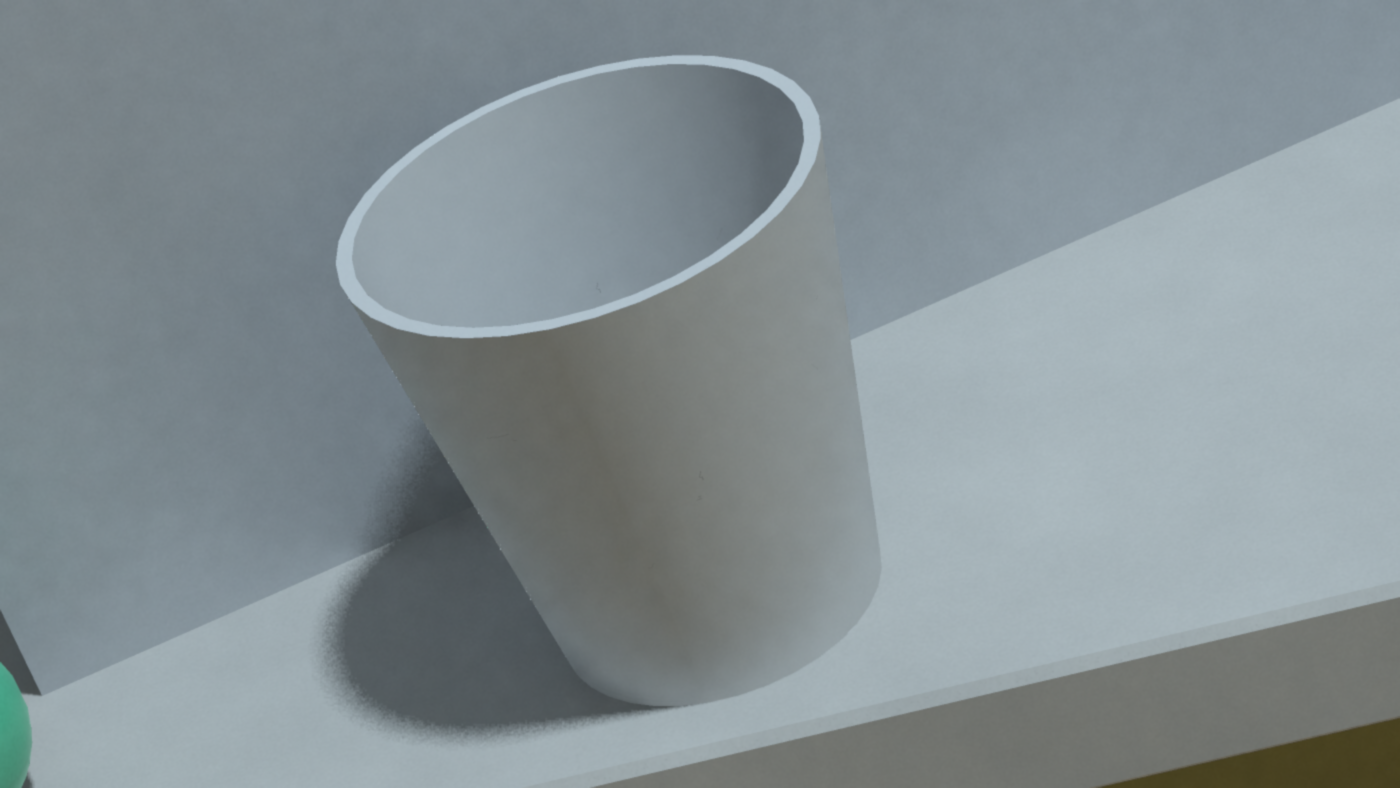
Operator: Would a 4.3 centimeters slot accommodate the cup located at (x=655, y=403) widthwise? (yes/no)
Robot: no
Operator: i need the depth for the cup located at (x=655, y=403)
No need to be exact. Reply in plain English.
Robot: Around 66 centimeters.
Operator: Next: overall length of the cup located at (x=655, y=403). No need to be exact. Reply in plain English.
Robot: It measures roughly 12 centimeters.
